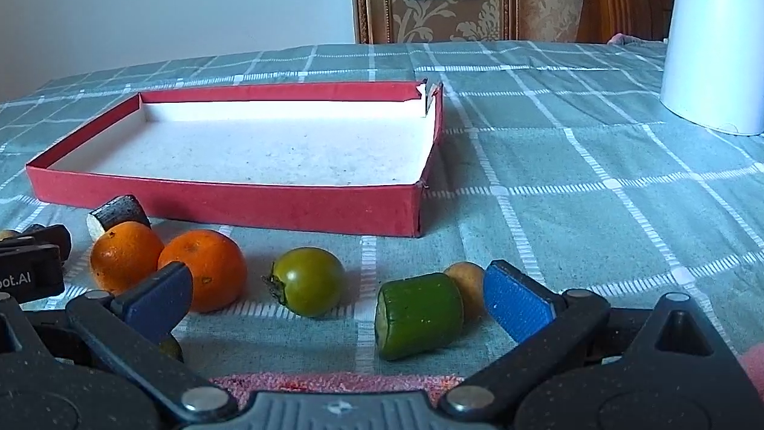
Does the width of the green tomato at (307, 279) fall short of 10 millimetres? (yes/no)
no
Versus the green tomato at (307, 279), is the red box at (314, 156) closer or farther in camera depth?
farther
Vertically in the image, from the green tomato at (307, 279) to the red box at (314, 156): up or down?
up
